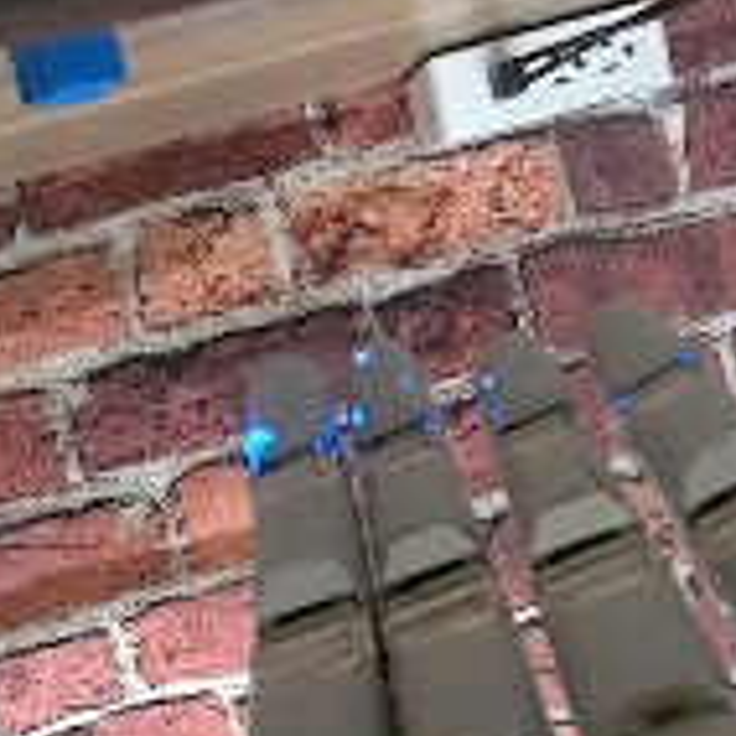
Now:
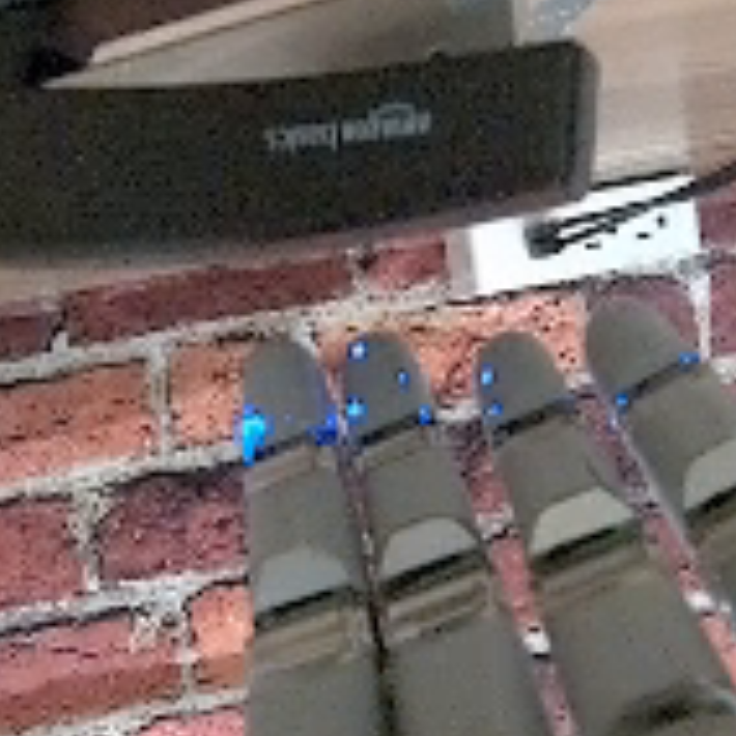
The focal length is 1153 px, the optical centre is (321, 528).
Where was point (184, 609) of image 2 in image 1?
[169, 493]
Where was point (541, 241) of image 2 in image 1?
[505, 79]
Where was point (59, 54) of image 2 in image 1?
out of view
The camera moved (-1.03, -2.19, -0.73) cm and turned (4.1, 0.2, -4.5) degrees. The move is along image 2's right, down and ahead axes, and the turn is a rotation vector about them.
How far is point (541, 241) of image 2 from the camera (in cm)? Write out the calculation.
In image 1: (505, 79)
Lens distortion: small, but non-square pixels can throw off triangulation
Depth ≈ 65.4 cm
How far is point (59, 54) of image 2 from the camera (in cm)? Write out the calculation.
In image 1: out of view, so can't triangulate
Depth ≈ 19.0 cm
